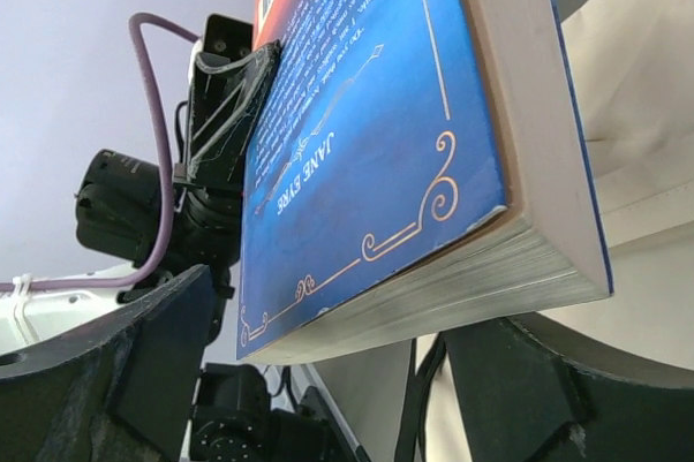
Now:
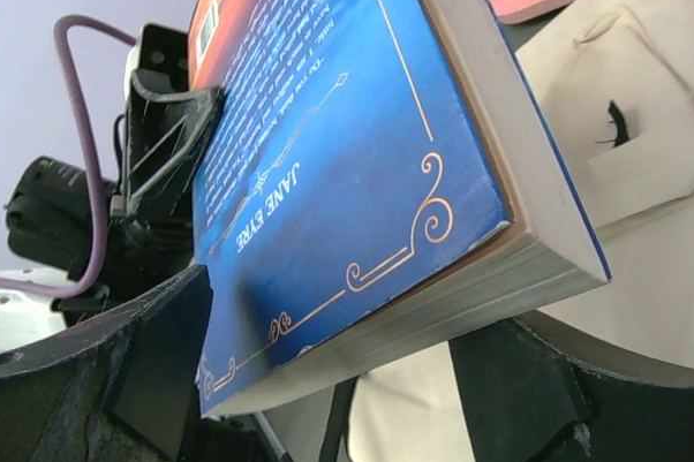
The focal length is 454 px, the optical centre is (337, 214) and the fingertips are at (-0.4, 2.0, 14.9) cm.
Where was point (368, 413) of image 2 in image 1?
[443, 417]
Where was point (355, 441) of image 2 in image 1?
[431, 446]
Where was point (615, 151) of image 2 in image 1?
out of view
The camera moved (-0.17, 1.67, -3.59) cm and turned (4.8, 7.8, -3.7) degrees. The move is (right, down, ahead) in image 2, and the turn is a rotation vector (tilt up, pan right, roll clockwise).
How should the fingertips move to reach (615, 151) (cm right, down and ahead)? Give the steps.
Match in image 1: out of view, so can't triangulate
Estimated depth ≈ 25.7 cm
Right of the camera ≈ 15.9 cm
Down from the camera ≈ -3.6 cm
From the fingertips = (right, down, depth) - fingertips = (15.9, -3.6, 25.7) - (-0.4, 2.0, 14.9) = (16.3, -5.6, 10.8) cm
Is that point where the fingertips would close? no
